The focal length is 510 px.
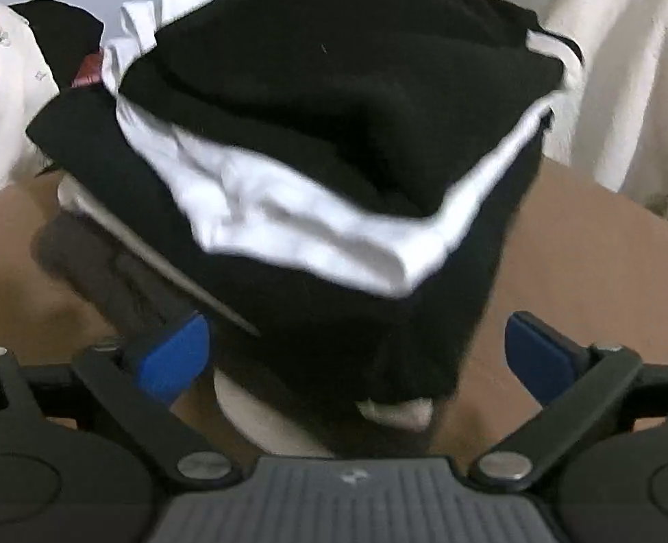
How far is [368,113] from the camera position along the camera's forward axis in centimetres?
19.1

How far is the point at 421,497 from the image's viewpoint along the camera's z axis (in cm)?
6.1

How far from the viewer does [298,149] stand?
20.9cm

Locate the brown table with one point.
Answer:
(653, 310)

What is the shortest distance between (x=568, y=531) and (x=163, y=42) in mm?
260

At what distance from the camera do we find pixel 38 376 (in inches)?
3.52

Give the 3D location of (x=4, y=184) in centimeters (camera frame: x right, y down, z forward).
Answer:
(-34.1, -8.2, 44.6)

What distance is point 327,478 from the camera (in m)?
0.07

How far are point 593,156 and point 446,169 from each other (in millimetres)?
857

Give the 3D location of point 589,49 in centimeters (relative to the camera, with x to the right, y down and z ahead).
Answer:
(51.8, -44.1, 87.8)

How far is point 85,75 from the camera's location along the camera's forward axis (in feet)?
1.79

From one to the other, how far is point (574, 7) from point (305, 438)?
3.314ft

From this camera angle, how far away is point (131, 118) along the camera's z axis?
249 mm

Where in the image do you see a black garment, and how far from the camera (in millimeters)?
[345, 83], 196 millimeters

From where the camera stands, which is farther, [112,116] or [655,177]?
[655,177]

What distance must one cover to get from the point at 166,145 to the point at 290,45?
77mm

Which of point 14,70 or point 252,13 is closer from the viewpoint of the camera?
point 252,13

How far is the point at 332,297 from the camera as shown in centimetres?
20.6

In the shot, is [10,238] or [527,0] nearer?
[10,238]
